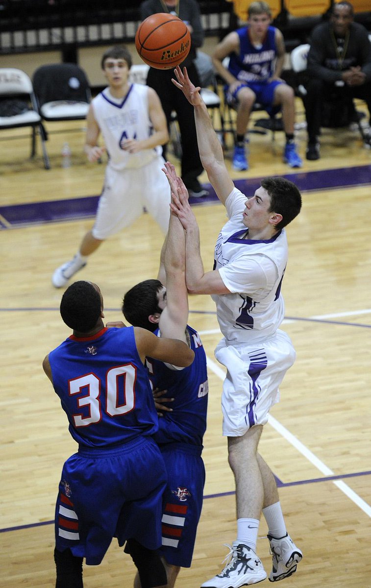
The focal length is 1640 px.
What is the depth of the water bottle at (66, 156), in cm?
2318.7
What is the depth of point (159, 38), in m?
8.609
